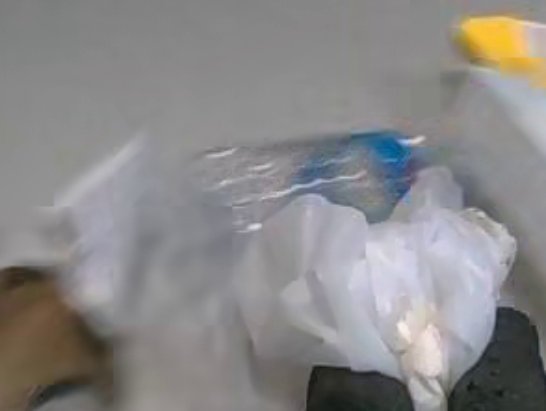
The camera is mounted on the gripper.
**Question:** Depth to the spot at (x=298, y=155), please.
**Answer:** 26.9 centimeters

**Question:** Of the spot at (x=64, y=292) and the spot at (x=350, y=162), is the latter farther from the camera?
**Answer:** yep

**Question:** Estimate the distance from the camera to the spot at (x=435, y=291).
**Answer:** 8.9 centimeters

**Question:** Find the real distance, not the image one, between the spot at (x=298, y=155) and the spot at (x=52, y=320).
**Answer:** 10.0 centimeters

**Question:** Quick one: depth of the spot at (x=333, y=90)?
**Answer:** 42.4 centimeters

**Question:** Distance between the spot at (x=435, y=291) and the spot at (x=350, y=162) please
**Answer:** 17.2 centimeters

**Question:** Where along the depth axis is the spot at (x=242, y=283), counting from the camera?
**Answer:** 10.5 centimeters

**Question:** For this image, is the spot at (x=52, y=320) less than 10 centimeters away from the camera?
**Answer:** nope

